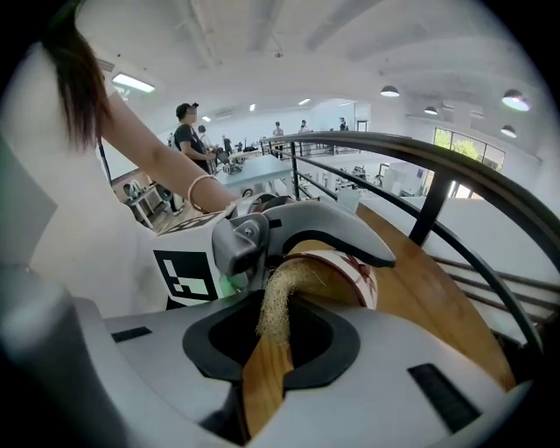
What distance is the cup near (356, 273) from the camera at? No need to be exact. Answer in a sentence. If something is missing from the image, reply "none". The estimated depth of the cup near (356, 273) from the camera is 8cm.
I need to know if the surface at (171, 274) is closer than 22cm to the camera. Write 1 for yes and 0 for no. 1
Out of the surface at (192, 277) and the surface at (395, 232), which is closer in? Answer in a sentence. Out of the surface at (192, 277) and the surface at (395, 232), closest to the camera is the surface at (192, 277).
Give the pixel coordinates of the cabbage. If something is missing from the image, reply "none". none
